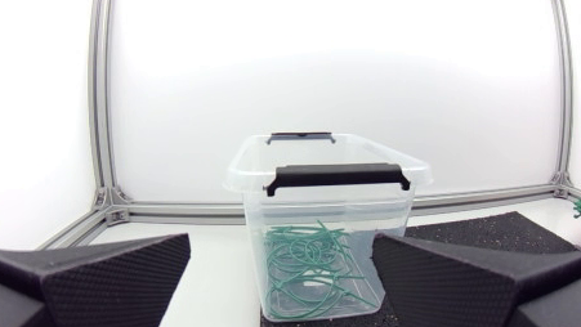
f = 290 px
Q: Give the depth of the surface at 340,210 relative to the camera. [millimetres] No need to be exact. Leave out the unit.
A: 244
Q: Looking at this photo, what's the depth of the surface at 197,276? [millimetres] No need to be exact. Leave out the unit.
A: 398
Q: What is the depth value of the surface at 487,237? [millimetres] No need to be exact. Leave out the unit.
A: 455
Q: For this photo, is the surface at 482,223 or the surface at 268,258 closer to the camera?
A: surface at 268,258
